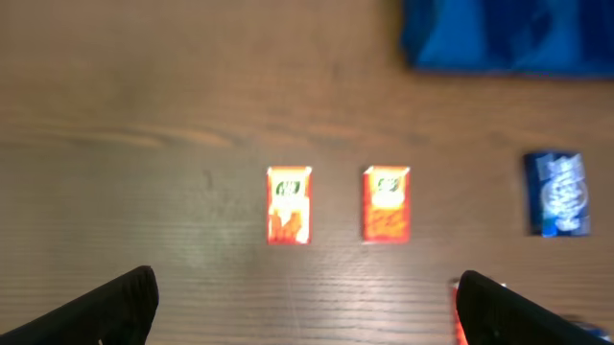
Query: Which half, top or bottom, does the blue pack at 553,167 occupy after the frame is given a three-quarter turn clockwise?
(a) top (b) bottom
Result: a
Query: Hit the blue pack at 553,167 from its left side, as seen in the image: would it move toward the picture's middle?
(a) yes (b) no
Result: b
